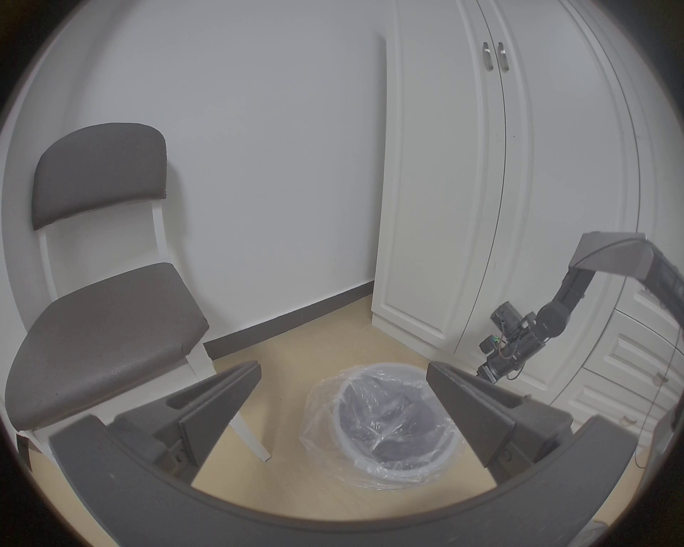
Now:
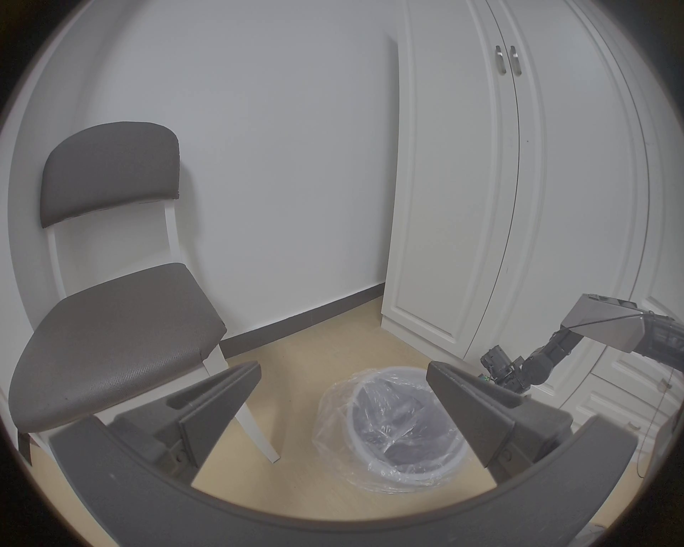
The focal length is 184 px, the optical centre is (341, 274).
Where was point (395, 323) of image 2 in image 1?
[385, 320]
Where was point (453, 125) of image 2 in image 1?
[439, 122]
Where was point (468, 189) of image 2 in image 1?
[455, 186]
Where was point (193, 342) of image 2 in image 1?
[176, 338]
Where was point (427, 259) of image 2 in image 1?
[415, 255]
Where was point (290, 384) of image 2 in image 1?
[280, 383]
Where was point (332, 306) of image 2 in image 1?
[322, 304]
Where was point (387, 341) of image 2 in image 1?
[378, 338]
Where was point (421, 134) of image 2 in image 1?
[408, 131]
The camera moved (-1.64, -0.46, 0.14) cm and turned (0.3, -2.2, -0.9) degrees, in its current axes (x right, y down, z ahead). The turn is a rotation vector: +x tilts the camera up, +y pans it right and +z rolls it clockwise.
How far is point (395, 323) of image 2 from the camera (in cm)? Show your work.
Match in image 1: (385, 320)
Lens distortion: small
With the camera's turn undone = (385, 320) rotated by (-0.3, 2.2, 0.9) degrees = (392, 322)
Shift in x = 392 − 395 = -3 px, too small to triangulate
Estimated depth ≈ 79.4 cm
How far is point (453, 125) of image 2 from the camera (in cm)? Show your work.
Match in image 1: (439, 122)
Lens distortion: too large to triangulate
Estimated depth ≈ 40.2 cm
